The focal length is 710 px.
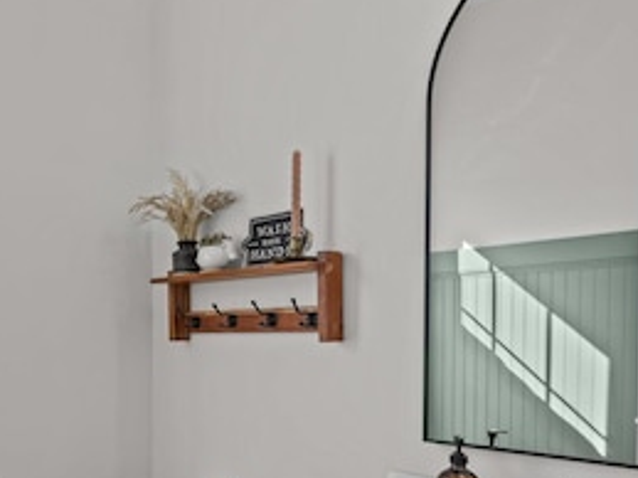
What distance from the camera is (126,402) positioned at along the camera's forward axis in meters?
2.11

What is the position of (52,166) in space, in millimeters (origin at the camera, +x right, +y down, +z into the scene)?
(-770, -216, 1990)

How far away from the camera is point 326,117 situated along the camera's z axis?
6.16ft

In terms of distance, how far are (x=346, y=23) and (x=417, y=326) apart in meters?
0.76

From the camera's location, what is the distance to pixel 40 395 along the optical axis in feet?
6.12

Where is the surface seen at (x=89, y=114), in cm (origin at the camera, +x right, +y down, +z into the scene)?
(-69, -38, 212)

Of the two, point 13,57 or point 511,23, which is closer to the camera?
point 511,23

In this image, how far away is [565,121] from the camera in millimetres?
1541

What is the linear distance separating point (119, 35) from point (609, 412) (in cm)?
171

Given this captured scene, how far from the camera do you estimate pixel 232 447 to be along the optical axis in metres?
1.95

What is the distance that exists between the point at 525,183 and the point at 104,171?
119 cm

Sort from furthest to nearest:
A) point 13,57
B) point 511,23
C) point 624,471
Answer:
1. point 13,57
2. point 511,23
3. point 624,471

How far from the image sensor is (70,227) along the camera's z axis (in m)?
2.01

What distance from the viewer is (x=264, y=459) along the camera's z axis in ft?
6.14

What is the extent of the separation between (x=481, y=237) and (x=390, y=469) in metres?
0.54

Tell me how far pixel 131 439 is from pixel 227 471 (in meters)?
0.37

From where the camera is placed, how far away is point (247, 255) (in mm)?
1929

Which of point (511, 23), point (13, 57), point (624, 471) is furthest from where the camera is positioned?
point (13, 57)

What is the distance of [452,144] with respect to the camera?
5.46ft

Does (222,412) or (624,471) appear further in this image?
(222,412)

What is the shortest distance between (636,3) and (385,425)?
0.92 m

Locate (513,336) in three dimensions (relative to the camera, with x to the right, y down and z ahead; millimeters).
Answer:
(368, 204, 1527)

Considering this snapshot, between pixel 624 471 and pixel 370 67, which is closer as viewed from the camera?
pixel 624 471
